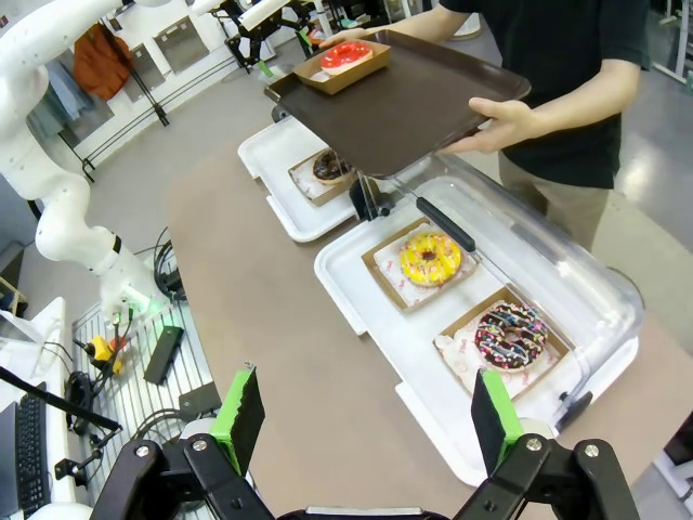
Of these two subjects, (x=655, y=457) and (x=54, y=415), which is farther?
(x=54, y=415)

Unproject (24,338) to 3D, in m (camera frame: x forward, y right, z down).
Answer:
(0.769, -0.848, 0.183)

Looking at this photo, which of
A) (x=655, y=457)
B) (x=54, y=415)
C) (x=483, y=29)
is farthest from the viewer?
(x=483, y=29)

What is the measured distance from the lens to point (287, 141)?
947 mm

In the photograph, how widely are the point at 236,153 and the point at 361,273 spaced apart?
0.586 metres

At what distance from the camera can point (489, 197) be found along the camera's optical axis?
0.623 meters

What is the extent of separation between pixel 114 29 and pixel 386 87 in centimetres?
380.5

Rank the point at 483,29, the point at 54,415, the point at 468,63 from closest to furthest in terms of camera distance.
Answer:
1. the point at 468,63
2. the point at 54,415
3. the point at 483,29

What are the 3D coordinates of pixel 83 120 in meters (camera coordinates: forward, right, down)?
(3.207, -2.720, -1.527)

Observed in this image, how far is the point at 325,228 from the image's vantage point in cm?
69.6

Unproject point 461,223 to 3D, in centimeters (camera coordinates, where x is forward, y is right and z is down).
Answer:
(62.9, 18.9, -7.5)

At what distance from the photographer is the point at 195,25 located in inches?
128.39

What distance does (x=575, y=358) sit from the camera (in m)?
0.428

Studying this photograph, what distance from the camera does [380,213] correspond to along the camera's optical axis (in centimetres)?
65.0

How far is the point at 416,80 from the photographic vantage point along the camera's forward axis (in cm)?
56.1

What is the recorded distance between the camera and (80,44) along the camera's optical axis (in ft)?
8.422

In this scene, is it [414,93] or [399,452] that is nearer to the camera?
[399,452]

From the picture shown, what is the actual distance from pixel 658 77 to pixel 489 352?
2.972 m

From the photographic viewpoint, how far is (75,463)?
68.7 centimetres

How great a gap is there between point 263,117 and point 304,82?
244.7 cm

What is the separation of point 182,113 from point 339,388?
12.663 feet

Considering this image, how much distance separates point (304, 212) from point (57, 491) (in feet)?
2.872

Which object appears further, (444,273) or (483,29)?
(483,29)
